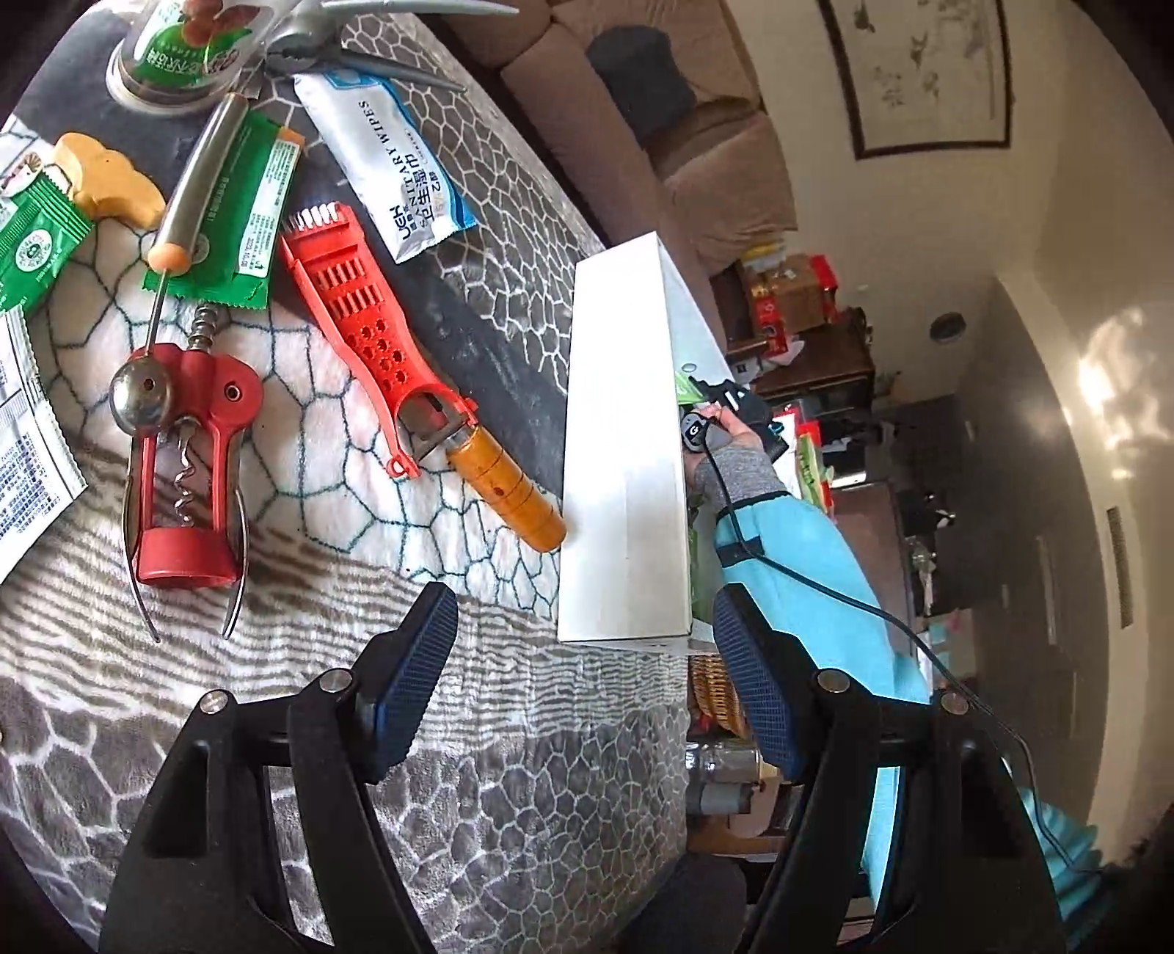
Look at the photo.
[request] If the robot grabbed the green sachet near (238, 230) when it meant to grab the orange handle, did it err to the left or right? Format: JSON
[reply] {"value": "left"}
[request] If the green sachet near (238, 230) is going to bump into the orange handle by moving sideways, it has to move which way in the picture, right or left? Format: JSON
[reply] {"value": "right"}
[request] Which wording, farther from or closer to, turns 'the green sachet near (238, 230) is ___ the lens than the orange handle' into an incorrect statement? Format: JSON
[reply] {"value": "farther from"}
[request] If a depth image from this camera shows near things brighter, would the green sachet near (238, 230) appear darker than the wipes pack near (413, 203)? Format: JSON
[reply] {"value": "no"}
